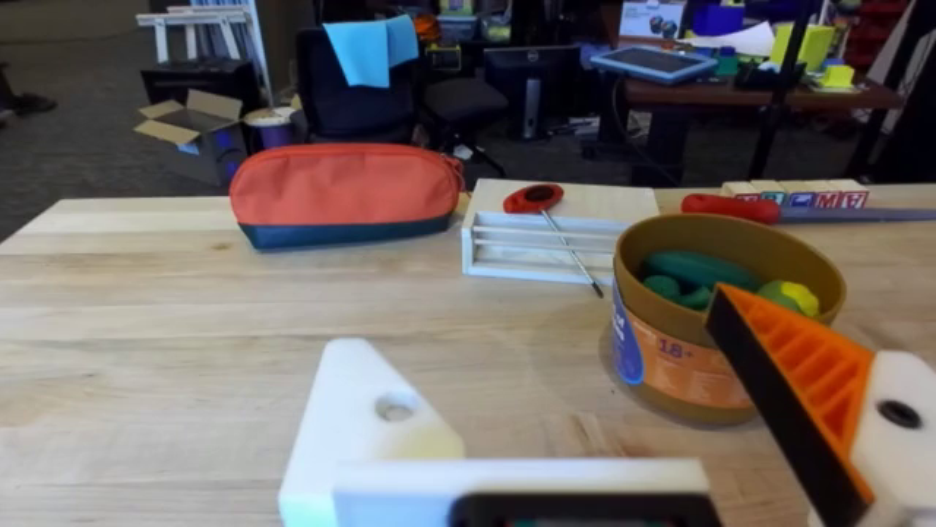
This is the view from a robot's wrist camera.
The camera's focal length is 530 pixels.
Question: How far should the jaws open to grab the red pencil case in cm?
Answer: 10

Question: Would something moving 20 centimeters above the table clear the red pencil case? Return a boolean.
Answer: true

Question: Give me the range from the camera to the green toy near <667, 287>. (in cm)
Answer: 36

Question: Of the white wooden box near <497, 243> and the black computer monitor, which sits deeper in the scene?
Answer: black computer monitor

